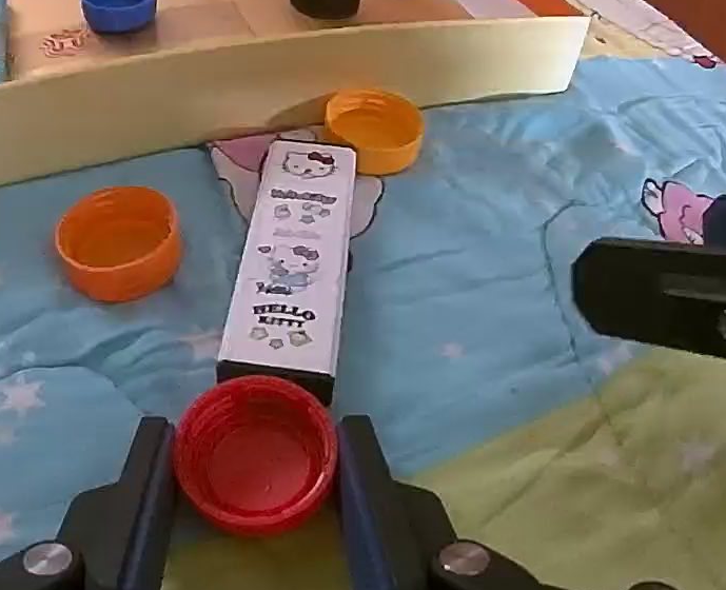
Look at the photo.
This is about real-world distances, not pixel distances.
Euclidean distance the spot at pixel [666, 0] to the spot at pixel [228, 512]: 0.674 metres
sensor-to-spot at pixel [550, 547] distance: 0.121 metres
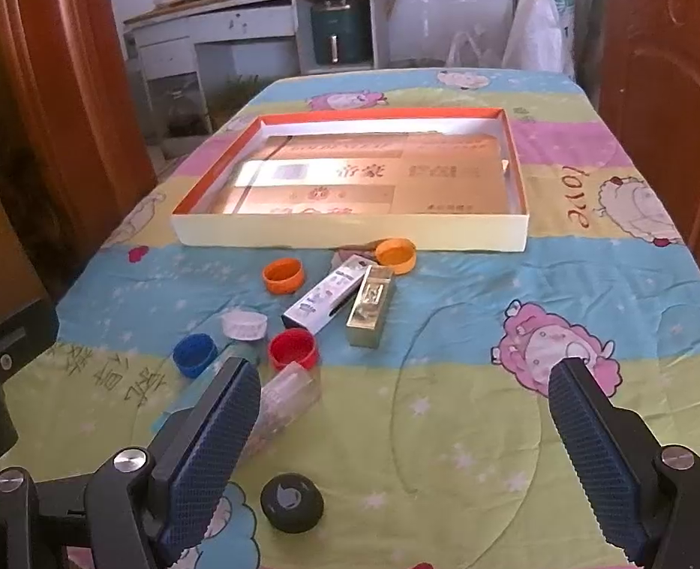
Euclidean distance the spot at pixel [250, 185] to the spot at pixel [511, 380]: 0.324 metres
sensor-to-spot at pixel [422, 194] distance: 0.408 metres
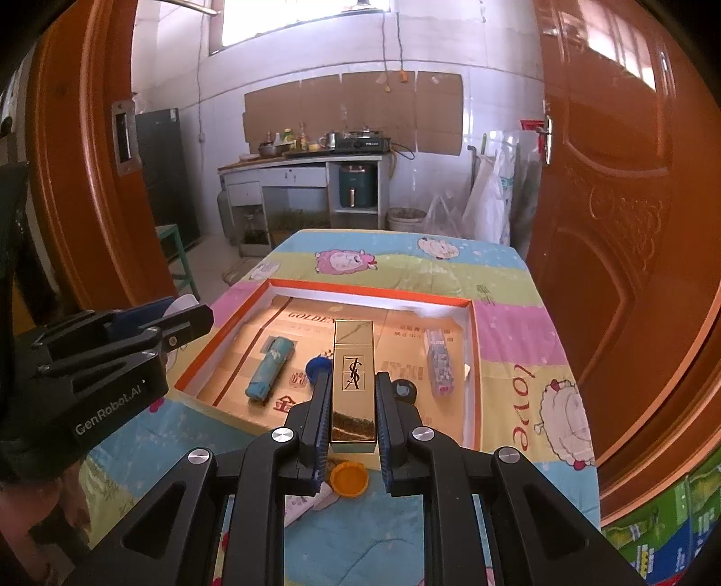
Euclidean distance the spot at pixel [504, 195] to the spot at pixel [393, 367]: 1.303 metres
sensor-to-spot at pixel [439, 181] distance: 1.850 metres
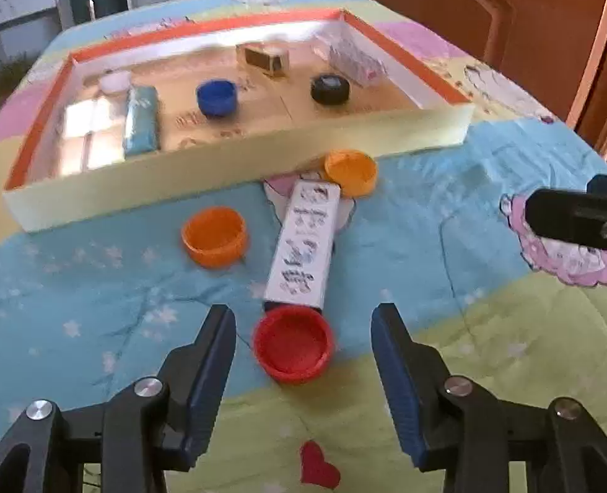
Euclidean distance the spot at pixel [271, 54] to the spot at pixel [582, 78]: 0.513 metres
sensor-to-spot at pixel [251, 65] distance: 0.303 metres
